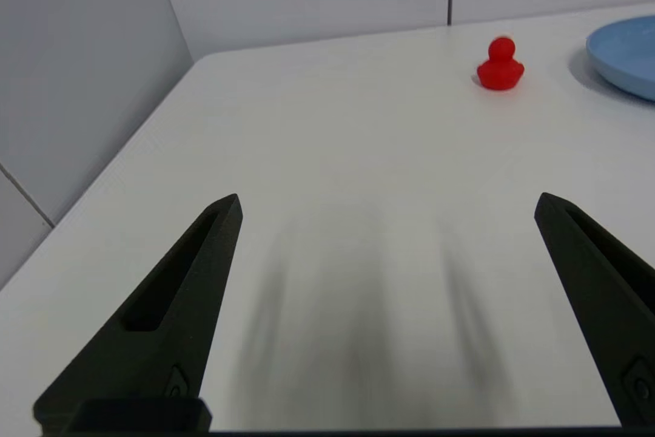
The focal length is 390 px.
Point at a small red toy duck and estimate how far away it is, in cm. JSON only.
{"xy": [500, 71], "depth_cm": 38.1}
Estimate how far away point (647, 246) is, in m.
0.23
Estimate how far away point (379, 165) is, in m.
0.32
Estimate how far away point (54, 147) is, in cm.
32.3
